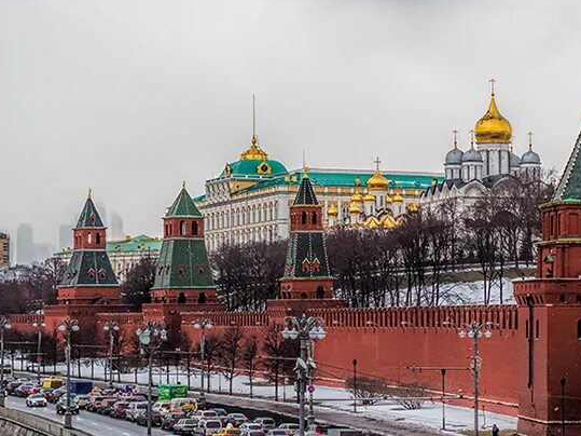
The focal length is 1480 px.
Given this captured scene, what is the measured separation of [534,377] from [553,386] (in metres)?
1.45

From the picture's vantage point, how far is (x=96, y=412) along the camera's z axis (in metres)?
74.3

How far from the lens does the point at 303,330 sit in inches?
1481

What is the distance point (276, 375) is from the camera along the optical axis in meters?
79.3

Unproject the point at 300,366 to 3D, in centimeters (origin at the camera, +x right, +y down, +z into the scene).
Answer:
(23, 342, 3427)

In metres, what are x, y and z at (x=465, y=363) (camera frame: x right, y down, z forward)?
(7.98, 6.64, 67.41)

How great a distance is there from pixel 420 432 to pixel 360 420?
19.7 feet

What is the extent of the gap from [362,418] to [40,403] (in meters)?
22.2

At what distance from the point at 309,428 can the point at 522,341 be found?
871cm

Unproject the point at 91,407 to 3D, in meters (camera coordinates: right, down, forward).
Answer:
(-10.06, 9.59, 76.20)

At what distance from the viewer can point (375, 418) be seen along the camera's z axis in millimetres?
64447

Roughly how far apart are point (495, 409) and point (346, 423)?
254 inches

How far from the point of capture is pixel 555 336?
53.0 metres

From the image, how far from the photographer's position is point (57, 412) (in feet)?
237

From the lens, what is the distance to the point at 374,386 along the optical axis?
78496mm

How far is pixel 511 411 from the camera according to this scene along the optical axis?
6079 centimetres

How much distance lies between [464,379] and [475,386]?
17.7 meters

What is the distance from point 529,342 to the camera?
54561 millimetres
